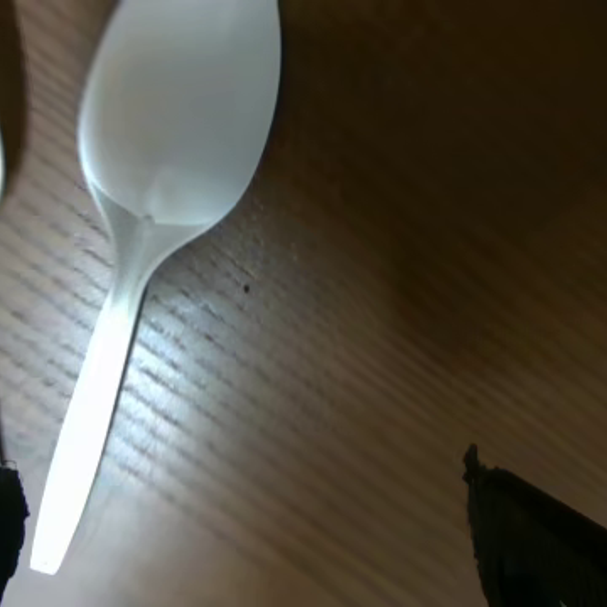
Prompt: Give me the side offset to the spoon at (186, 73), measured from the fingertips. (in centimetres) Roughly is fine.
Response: Best guess: 1 cm to the left.

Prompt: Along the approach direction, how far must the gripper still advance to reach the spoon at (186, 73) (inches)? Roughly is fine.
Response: Still 2 in.

